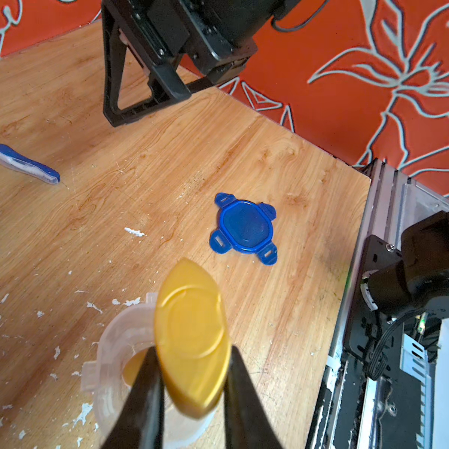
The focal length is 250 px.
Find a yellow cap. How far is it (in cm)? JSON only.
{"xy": [193, 342], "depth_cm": 8.0}
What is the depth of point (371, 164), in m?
0.562
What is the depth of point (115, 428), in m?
0.061
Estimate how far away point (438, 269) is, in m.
0.256
